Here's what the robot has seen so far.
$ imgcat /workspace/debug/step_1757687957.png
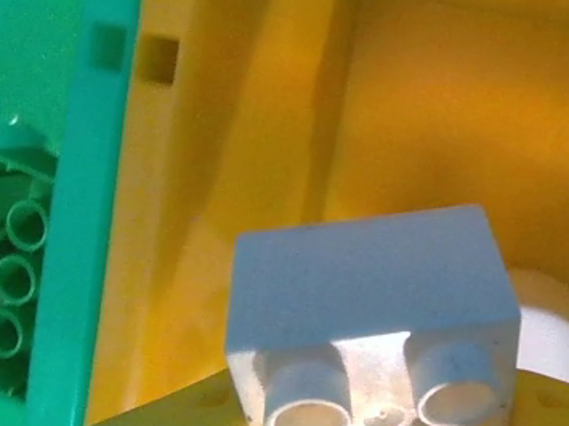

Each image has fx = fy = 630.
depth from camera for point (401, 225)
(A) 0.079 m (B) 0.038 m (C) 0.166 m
(A)
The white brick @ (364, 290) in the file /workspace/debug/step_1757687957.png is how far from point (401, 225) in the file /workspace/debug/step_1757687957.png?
0.011 m
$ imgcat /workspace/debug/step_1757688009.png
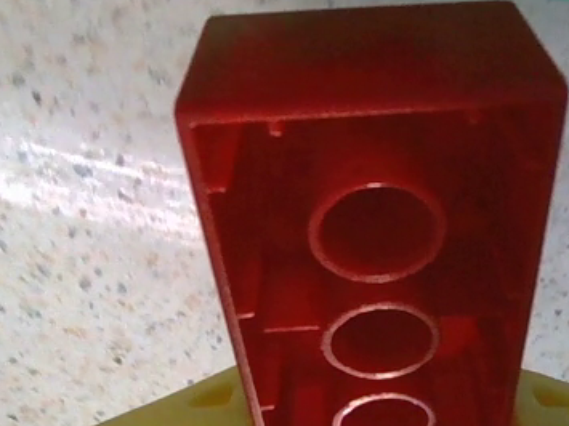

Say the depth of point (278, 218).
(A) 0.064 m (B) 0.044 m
(A)
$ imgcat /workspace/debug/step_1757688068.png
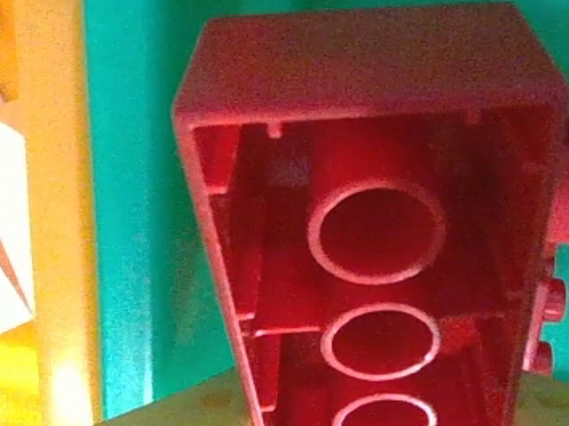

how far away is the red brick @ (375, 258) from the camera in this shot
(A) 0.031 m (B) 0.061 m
(B)
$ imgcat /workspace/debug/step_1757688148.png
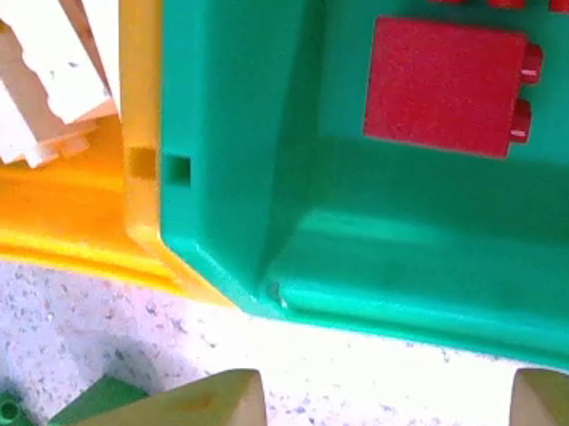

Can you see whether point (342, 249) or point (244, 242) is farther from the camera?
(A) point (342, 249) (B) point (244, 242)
(A)
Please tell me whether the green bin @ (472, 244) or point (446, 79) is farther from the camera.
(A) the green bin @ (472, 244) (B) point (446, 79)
(A)
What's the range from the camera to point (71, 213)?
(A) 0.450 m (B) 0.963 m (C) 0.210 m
(C)
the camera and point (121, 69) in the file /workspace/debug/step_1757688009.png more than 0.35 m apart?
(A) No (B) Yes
(A)
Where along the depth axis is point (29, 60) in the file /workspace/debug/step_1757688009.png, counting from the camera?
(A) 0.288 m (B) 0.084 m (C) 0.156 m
(C)
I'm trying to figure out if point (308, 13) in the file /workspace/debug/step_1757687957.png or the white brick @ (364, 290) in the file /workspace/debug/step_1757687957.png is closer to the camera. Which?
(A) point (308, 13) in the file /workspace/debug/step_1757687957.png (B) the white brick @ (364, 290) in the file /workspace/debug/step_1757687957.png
(B)
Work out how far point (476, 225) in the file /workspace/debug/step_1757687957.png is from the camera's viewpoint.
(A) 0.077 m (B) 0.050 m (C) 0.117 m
(A)
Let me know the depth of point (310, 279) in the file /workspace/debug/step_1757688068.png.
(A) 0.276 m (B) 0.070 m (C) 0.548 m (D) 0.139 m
(B)
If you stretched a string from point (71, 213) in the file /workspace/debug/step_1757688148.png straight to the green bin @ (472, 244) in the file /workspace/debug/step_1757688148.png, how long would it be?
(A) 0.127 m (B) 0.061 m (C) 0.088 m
(A)
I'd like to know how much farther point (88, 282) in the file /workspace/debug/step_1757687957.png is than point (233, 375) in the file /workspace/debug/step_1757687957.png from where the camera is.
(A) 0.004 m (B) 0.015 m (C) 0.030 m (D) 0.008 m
(C)
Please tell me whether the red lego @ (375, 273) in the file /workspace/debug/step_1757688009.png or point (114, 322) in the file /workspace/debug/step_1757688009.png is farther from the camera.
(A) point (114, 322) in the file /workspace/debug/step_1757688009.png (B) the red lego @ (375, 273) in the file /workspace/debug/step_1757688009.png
(A)
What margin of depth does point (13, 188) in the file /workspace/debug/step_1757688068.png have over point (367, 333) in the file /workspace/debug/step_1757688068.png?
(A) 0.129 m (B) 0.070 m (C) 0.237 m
(B)
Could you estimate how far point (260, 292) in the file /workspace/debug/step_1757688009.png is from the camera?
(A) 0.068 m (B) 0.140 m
(A)
